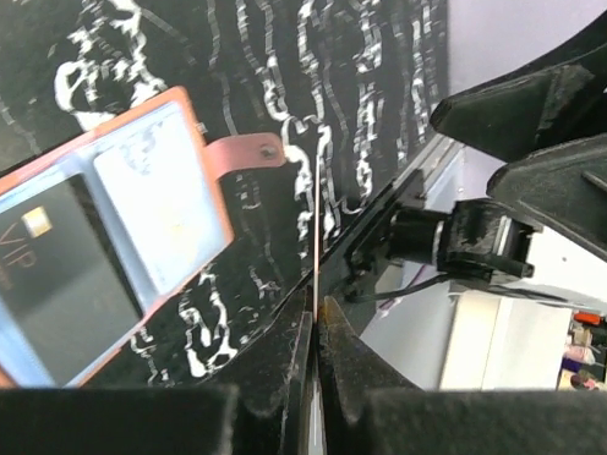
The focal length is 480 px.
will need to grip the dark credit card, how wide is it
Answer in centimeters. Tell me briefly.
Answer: Probably around 5.1cm.
